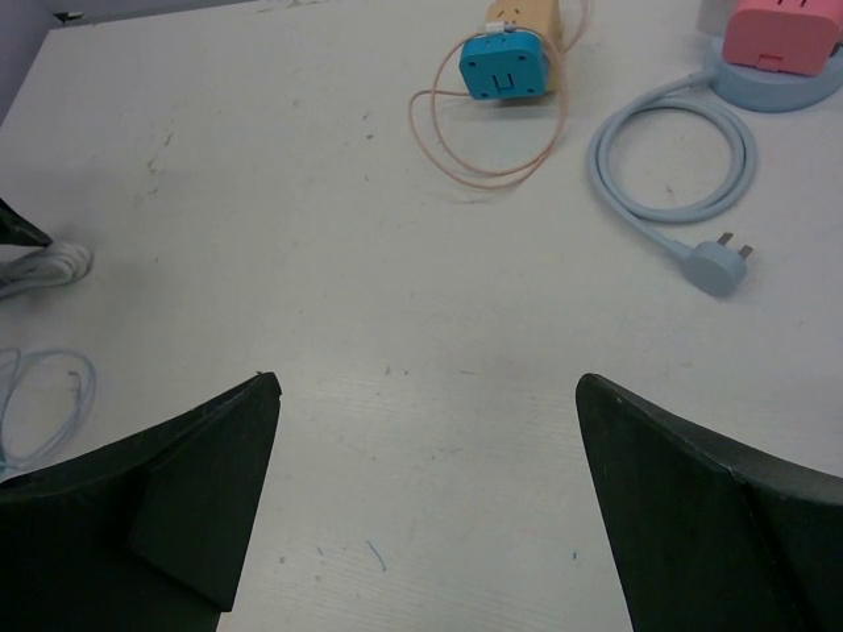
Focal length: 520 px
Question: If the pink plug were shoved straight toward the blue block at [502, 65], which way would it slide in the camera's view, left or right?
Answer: left

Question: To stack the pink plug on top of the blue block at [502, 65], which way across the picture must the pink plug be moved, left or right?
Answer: left

